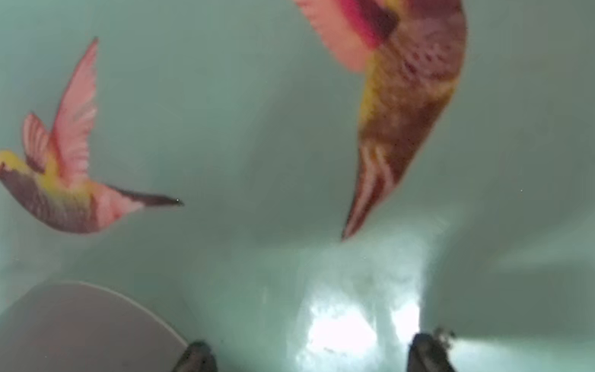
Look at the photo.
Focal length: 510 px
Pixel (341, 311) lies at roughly 11.5 cm from the camera.
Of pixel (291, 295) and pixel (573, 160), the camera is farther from pixel (291, 295).
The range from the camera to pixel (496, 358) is 10.6 cm.
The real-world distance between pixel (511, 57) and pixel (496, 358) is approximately 5.6 cm.
